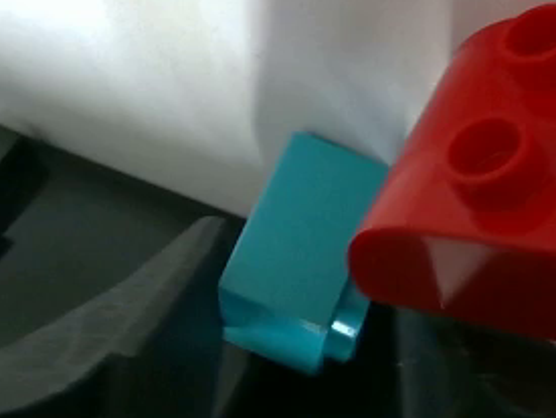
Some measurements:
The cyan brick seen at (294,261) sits 131 millimeters from the camera.
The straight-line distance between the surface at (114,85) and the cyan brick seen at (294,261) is 64 millimeters.
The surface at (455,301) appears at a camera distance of 86 millimeters.
